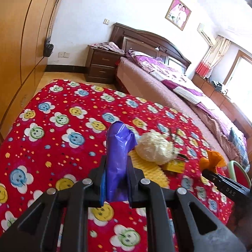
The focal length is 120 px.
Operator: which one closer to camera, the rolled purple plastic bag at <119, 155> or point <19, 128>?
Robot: the rolled purple plastic bag at <119, 155>
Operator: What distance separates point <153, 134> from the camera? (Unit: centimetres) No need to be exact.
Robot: 19 centimetres
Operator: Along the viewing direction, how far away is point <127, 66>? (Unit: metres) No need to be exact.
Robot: 1.38 metres
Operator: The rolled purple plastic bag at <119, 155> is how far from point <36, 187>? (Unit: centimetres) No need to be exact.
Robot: 12 centimetres
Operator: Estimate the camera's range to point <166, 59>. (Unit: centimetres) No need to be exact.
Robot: 207 centimetres
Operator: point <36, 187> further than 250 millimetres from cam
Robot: no
